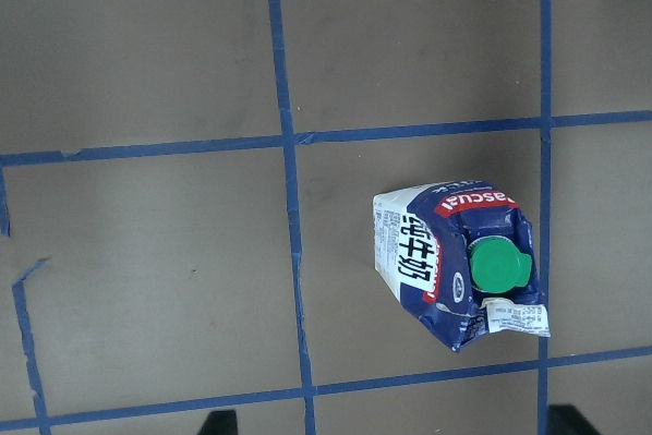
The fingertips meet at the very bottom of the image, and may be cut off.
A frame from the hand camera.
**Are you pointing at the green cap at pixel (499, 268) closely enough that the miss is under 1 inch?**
no

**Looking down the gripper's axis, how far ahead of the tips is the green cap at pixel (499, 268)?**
Still 12.8 centimetres.

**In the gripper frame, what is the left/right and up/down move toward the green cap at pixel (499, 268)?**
Shift 7.1 centimetres to the right and 2.5 centimetres up.

